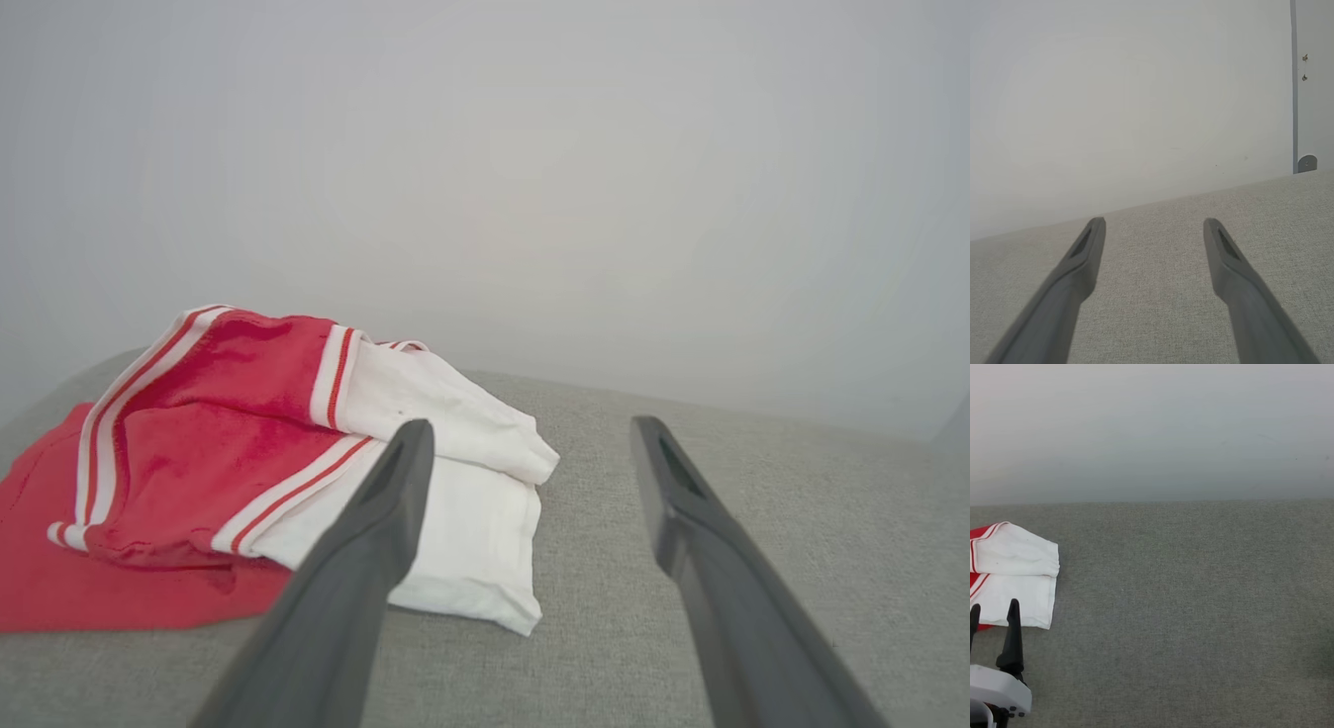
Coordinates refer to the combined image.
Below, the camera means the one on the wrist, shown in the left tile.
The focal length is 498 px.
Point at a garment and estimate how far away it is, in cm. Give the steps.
Location: (229, 464)
Opposite edges: (227, 305), (227, 618)
Span in pixels = 618 - 305 = 313 px
Real span: about 15.3 cm
Distance from the camera = focal length * real span / span in pixels = 498 * 15.3 / 313 = 24.3 cm
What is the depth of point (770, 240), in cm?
56.3
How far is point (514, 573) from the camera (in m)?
0.244
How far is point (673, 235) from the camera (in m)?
0.557
